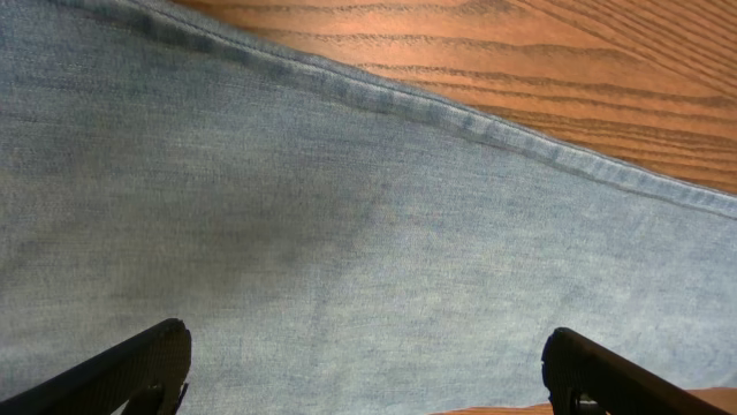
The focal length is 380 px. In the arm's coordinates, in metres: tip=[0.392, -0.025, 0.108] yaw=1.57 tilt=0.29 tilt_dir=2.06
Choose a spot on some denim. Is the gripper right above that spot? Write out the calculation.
Denim: pixel (255, 194)
Where the gripper would land: (312, 204)
Gap right in the picture ≈ -0.029 m
Gap up in the picture ≈ 0.008 m
Picture right, in the arm's axes = (cos(yaw), sin(yaw)) = (cos(1.57), sin(1.57)) = (0.001, 1.000)
Picture up, in the arm's axes = (-sin(yaw), cos(yaw)) = (-1.000, 0.001)
Move = gap right · picture right + gap up · picture up = -0.029 · (0.001, 1.000) + 0.008 · (-1.000, 0.001) = (-0.008, -0.029) m
Goal = tip + move = (0.392, -0.025) + (-0.008, -0.029) = (0.384, -0.054) m
Distance to move = √((-0.008)² + (-0.029)²) = 0.030 m
Lined up (within 0.02 m)? 0.030 ≥ 0.02, so no
